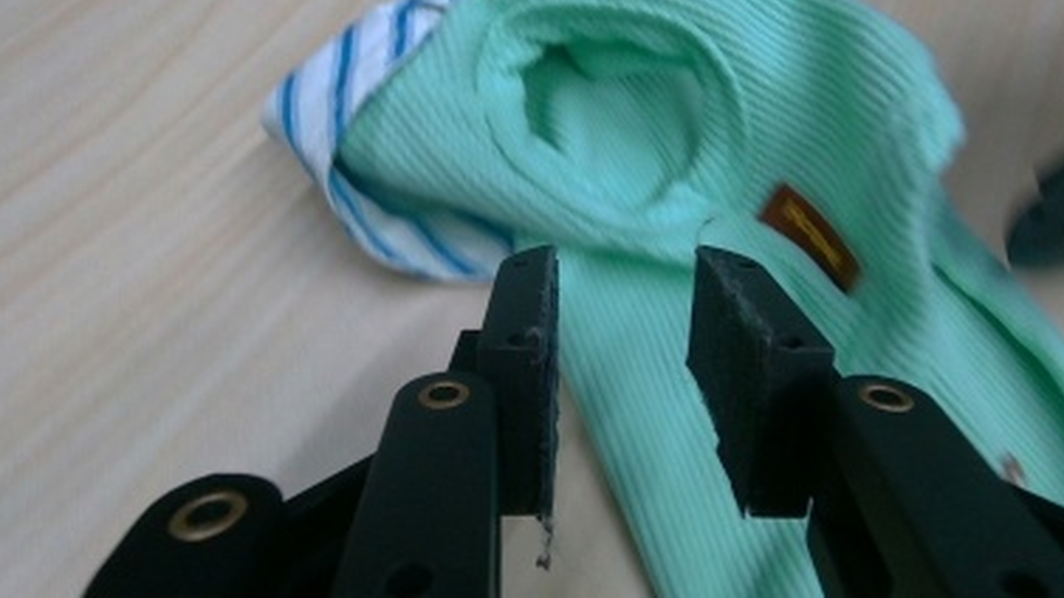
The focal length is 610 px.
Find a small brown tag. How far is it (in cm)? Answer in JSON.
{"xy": [791, 215], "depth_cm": 16.1}
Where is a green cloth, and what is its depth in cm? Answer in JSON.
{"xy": [605, 111], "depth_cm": 16.9}
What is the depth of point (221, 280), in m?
0.149
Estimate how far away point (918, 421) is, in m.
0.066
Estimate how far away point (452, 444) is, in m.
0.062
